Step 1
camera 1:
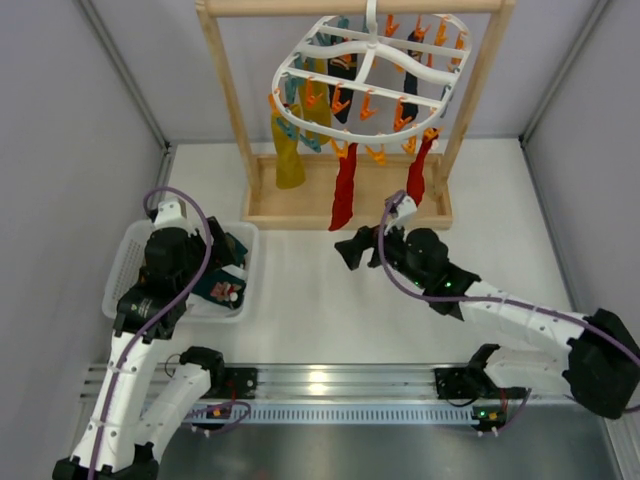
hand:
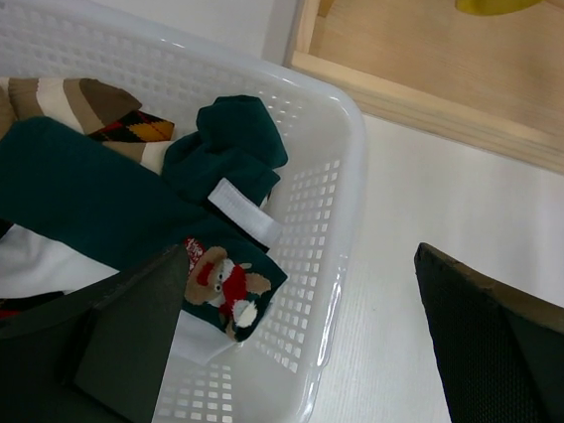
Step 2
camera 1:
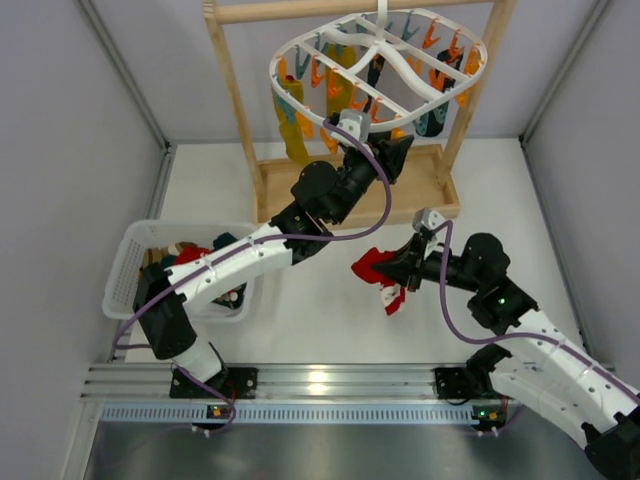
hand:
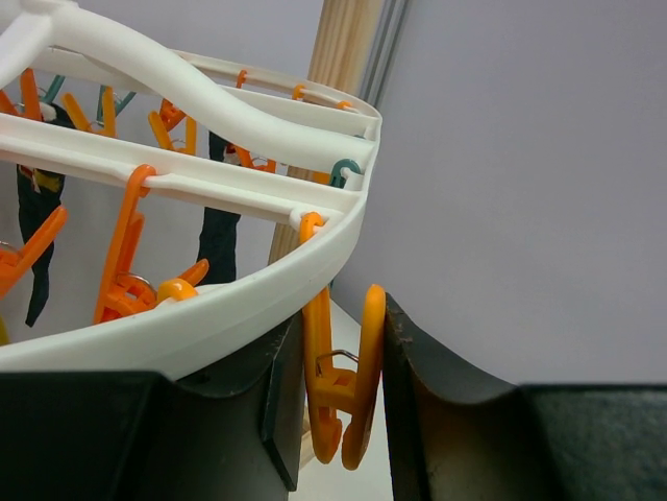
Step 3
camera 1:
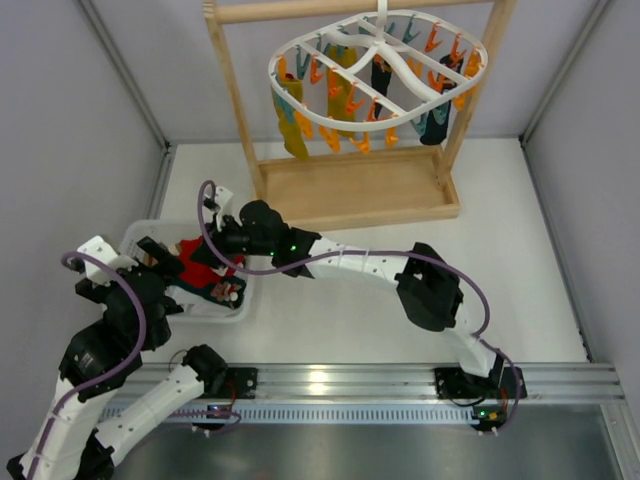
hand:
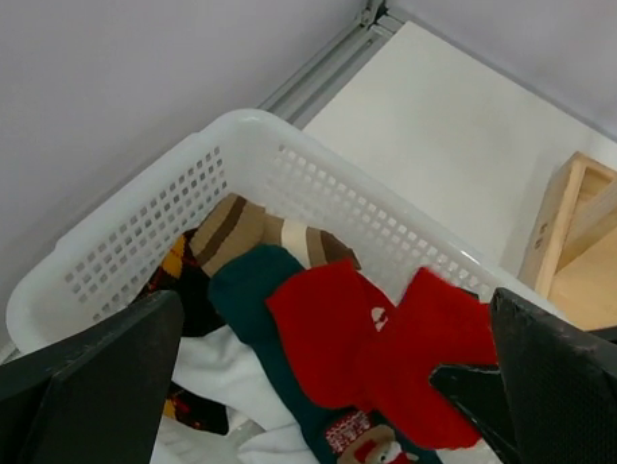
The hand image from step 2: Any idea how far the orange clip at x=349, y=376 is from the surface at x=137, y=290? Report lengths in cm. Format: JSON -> {"estimate_cm": 8.6}
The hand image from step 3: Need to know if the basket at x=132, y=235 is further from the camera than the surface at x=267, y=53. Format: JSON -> {"estimate": false}
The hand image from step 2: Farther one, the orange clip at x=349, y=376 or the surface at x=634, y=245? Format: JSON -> {"estimate": "surface at x=634, y=245"}
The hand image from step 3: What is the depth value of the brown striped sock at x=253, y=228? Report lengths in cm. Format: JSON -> {"estimate_cm": 45.8}
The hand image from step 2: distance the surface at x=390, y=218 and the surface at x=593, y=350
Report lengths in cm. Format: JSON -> {"estimate_cm": 38.7}
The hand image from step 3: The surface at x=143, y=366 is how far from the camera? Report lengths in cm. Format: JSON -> {"estimate_cm": 12.3}
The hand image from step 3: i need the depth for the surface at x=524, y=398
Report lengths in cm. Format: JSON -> {"estimate_cm": 12.0}
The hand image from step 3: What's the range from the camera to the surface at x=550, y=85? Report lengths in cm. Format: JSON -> {"estimate_cm": 70.9}
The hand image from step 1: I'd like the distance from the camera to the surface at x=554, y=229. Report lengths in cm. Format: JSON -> {"estimate_cm": 44.3}
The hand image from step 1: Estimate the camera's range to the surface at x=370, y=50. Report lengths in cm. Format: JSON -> {"estimate_cm": 42.1}
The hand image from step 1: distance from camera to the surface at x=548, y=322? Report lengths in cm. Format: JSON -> {"estimate_cm": 7.4}
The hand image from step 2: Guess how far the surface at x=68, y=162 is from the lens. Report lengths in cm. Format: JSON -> {"estimate_cm": 14.0}
